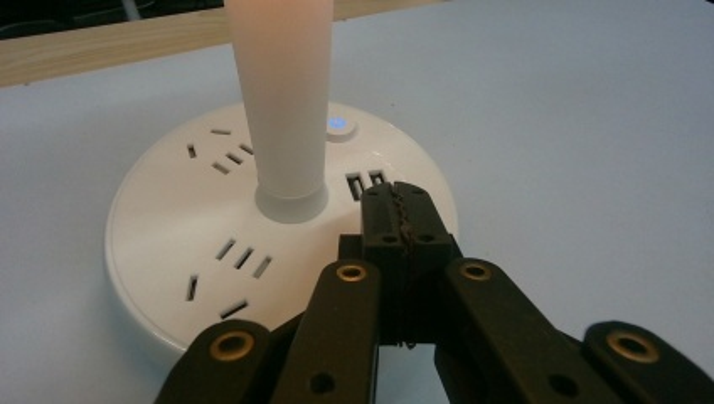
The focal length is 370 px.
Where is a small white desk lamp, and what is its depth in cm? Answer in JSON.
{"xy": [236, 206], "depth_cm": 12.0}
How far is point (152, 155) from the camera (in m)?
0.132
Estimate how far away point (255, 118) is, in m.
0.092
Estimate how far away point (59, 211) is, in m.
0.147
